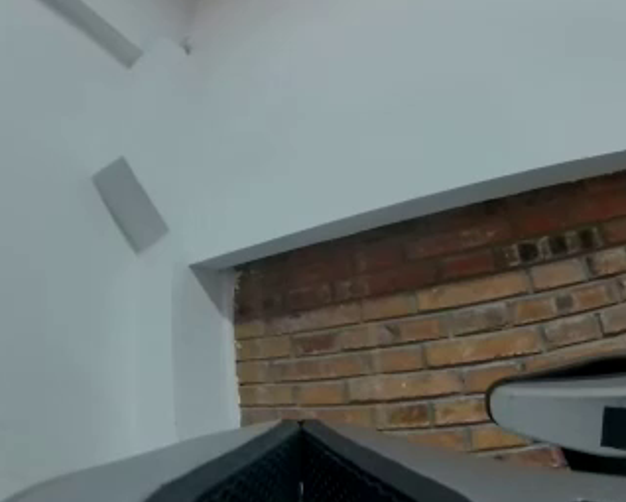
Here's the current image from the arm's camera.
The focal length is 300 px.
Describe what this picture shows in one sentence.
Seen from below, white walls surround a recess with exposed orange-brown brickwork, with parts of a grey and black gripper along the bottom and right edges.

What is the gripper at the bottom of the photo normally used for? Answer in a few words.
Grasping and holding objects

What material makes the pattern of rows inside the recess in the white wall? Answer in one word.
Brick

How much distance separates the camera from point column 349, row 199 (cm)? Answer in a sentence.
The depth of point column 349, row 199 is 57.9 cm.

